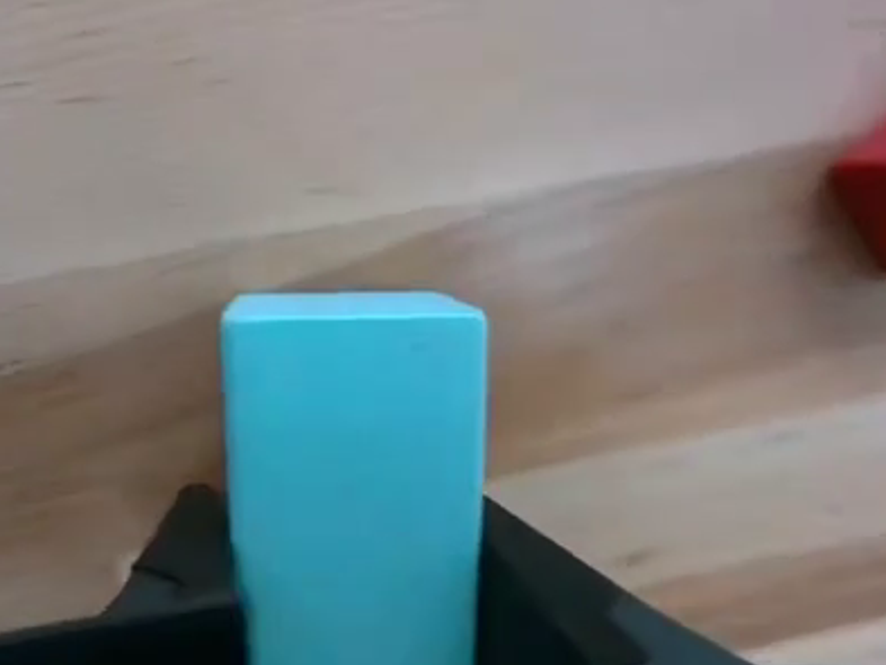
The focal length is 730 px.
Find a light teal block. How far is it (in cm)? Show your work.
Pixel: (355, 368)
Edges: (233, 541), (479, 541)
Apparent size = 479 - 233 = 246 px
Physical size: about 2.8 cm
Distance = focal length * physical size / apparent size = 730 * 2.8 / 246 = 8.3 cm
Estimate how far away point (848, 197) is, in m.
0.110
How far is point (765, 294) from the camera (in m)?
0.114
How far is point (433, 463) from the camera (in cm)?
8.2
